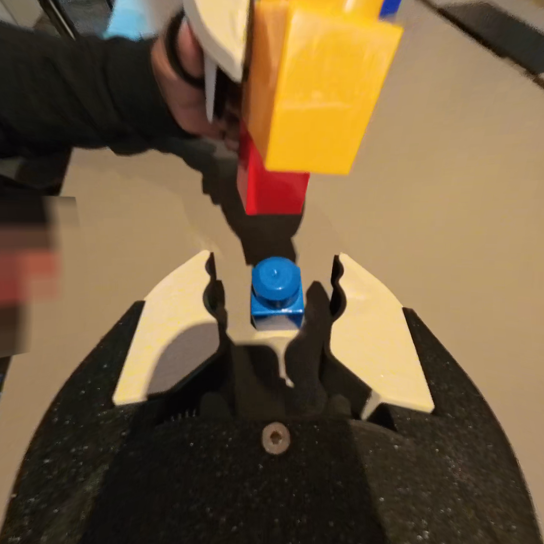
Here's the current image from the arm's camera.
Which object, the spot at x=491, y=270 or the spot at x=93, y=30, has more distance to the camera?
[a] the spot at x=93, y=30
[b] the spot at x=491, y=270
[a] the spot at x=93, y=30
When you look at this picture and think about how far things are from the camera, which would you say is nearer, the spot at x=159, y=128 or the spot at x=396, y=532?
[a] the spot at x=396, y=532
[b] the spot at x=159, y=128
[a] the spot at x=396, y=532
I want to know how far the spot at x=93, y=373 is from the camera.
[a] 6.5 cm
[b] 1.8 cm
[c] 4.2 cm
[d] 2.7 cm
[a] 6.5 cm
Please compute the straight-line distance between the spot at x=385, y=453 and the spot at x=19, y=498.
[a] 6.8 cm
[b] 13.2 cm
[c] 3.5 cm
[a] 6.8 cm
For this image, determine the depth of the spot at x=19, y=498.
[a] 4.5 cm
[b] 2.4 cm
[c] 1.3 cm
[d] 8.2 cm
[a] 4.5 cm
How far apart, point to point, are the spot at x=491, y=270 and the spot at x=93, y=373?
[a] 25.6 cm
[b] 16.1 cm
[a] 25.6 cm
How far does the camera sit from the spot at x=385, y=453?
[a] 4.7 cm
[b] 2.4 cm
[a] 4.7 cm
